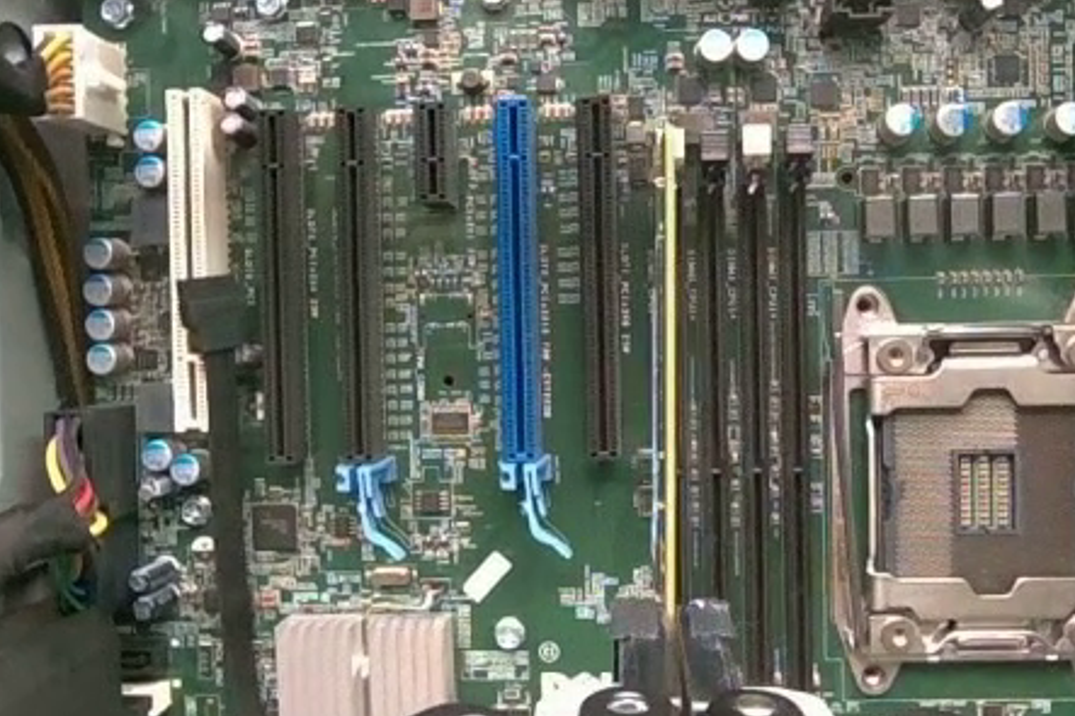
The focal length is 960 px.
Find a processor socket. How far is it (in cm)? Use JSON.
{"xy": [986, 438], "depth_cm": 23.9}
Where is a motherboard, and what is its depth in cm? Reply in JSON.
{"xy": [683, 263], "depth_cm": 24.4}
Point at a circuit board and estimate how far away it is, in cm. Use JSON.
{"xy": [382, 32], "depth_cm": 24.9}
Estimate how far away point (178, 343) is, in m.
0.237
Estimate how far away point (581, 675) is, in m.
0.248
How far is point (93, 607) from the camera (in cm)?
23.0
